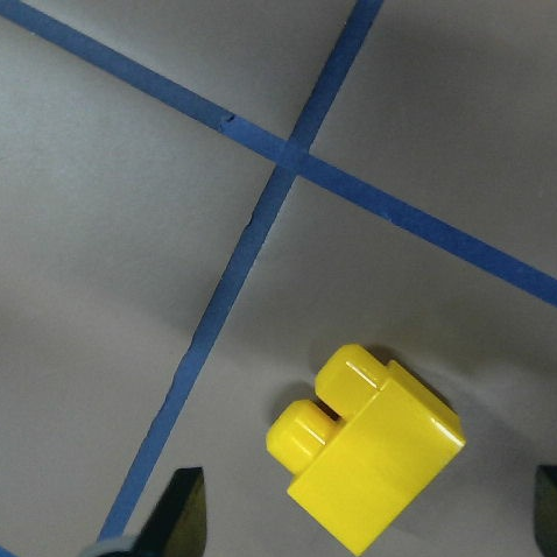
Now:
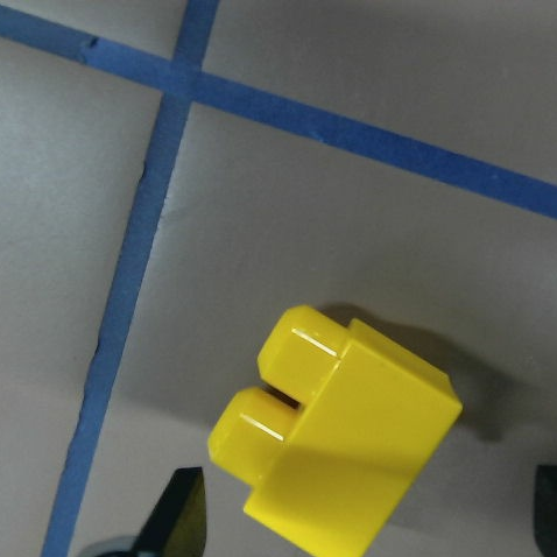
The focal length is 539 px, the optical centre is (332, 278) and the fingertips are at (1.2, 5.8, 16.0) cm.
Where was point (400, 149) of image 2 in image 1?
[449, 237]
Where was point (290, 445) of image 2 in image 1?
[329, 449]
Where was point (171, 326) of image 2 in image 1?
[251, 341]
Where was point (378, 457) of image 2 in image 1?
[397, 470]
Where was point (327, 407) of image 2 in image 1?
[363, 425]
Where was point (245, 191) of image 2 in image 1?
[325, 248]
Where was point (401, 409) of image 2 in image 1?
[420, 436]
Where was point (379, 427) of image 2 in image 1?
[402, 447]
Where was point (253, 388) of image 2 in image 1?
[307, 400]
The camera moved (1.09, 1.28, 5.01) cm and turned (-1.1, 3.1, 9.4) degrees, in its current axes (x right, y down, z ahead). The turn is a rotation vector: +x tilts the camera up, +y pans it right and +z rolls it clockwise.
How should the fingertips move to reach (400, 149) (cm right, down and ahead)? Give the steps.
Same point in image 1: (449, 237)
Lens distortion: small
With the camera's turn undone = (449, 237) rotated by (1.1, -3.1, -9.4) degrees = (410, 211)
Shift in y = 211 − 149 = 62 px
Pixels from centre = 211 − 278 = -67 px
Depth = (focal length × move down − pixels from centre × move ahead) / shift = (539 × 1.28 − (-67) × 5.01) / 62 = (689.92 − (-335.67)) / 62 = 1025.59 / 62 = 16.5 cm
Right of the camera = (x − centre x) × depth / focal length = (400 − 332) × 16.5 / 539 = 2.1 cm
Down from the camera = (y − centre y) × depth / focal length = (149 − 278) × 16.5 / 539 = -3.9 cm
From the fingertips = (right, down, depth) − fingertips = (2.1, -3.9, 16.5) − (1.2, 5.8, 16.0) = (0.9, -9.7, 0.5) cm
If I closed now, would that point be between the fingertips? no
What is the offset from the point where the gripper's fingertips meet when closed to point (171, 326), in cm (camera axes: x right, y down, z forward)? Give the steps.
Same point in image 1: (251, 341)
Lens distortion: small
With the camera's turn undone = (251, 341) rotated by (1.1, -3.1, -9.4) degrees = (232, 346)
Shift in x = 232 − 171 = 61 px
Pixels from centre = 232 − 332 = -100 px
Depth = (focal length × move right − pixels from centre × move ahead) / shift = (539 × 1.09 − (-100) × 5.01) / 61 = (587.51 − (-501)) / 61 = 1088.51 / 61 = 17.8 cm
Right of the camera = (x − centre x) × depth / focal length = (171 − 332) × 17.8 / 539 = -5.3 cm
Down from the camera = (y − centre y) × depth / focal length = (326 − 278) × 17.8 / 539 = 1.6 cm
From the fingertips = (right, down, depth) − fingertips = (-5.3, 1.6, 17.8) − (1.2, 5.8, 16.0) = (-6.5, -4.2, 1.8) cm
If I closed now, would that point be between the fingertips? no
